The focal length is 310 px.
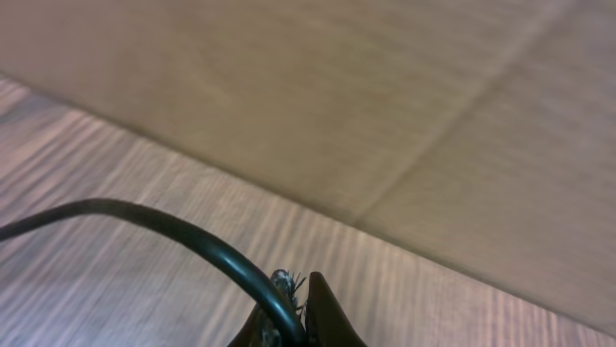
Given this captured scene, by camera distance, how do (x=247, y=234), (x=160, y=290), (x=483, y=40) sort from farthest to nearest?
(x=247, y=234) > (x=160, y=290) > (x=483, y=40)

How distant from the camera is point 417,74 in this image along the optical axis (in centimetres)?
11.7

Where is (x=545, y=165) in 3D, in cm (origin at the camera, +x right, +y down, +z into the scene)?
(10.4, -0.3, 13.4)

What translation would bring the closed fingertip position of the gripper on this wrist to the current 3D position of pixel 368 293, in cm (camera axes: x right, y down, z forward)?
(3.7, 3.5, 8.5)

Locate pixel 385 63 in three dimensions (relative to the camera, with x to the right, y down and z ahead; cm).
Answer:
(3.0, -4.1, 11.7)

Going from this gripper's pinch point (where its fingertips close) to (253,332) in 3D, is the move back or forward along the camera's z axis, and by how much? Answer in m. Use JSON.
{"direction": "back", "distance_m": 0.034}

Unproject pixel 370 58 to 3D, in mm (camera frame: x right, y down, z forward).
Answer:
(24, -43, 117)

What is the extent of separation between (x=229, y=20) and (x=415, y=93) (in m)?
0.078

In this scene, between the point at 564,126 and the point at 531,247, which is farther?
the point at 531,247

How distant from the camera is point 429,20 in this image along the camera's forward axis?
10.1 cm

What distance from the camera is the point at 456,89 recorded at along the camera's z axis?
0.117 meters

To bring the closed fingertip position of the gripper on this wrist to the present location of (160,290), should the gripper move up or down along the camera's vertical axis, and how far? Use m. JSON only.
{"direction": "down", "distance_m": 0.025}

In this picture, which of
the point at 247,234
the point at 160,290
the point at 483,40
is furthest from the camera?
the point at 247,234

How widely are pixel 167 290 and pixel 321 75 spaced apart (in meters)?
0.129

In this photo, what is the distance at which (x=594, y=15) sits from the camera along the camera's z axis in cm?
8.9

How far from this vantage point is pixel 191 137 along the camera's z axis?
0.188 meters

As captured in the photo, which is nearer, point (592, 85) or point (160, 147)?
point (592, 85)

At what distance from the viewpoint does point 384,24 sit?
10.6 centimetres

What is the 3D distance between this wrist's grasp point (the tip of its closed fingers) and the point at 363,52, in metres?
0.085

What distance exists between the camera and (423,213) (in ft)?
0.595

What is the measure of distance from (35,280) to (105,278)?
0.029m

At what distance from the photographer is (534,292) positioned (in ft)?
0.660

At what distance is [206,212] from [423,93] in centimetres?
13.3

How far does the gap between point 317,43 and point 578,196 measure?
13.6 cm

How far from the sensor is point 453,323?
0.183 m

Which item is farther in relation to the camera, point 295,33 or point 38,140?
point 38,140

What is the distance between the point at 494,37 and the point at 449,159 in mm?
60
